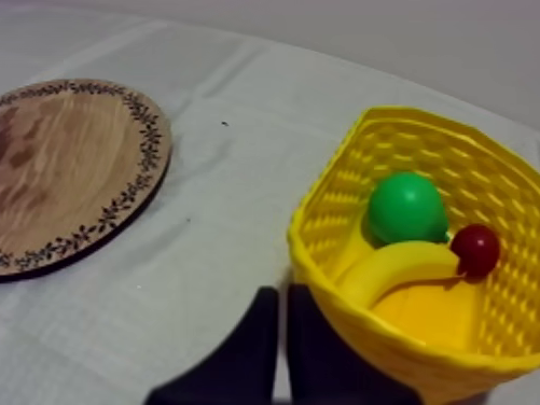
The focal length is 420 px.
> What's the distance to the small red fruit near [476, 249] from the camera position?
32 cm or so.
> For this image, determine the depth of the green pear near [407, 207].
It's roughly 33 cm from the lens.
> The spot at [15, 122] is how far from the camera?
I'd say 43 cm.
